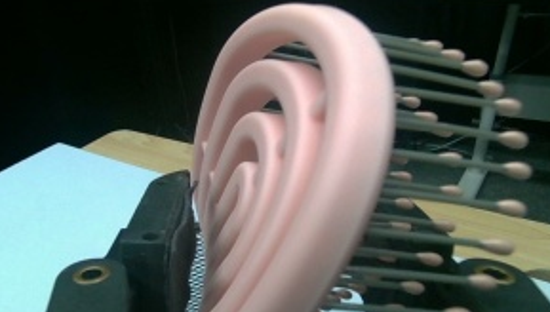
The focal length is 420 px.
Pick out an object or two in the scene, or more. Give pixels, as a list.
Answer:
- brush (286,196)

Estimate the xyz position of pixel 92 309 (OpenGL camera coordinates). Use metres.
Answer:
(-0.027, -0.023, -0.057)

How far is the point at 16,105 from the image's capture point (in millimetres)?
1086

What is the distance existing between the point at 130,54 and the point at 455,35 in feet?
3.60

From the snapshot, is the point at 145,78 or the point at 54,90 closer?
the point at 54,90

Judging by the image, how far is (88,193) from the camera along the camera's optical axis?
42.0 centimetres

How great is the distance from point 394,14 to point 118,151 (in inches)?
52.31

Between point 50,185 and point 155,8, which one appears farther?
point 155,8

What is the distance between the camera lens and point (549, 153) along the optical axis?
5.819ft

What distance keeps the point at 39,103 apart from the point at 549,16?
1.55 meters

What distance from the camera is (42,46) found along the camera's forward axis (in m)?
1.12

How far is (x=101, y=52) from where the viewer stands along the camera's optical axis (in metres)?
1.27

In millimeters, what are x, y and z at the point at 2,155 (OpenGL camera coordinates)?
(-759, 4, -1078)

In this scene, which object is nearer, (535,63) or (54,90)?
(54,90)

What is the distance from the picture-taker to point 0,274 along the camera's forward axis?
1.031 ft

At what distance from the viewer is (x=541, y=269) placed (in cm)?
32.8

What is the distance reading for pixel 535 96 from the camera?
4.723 feet
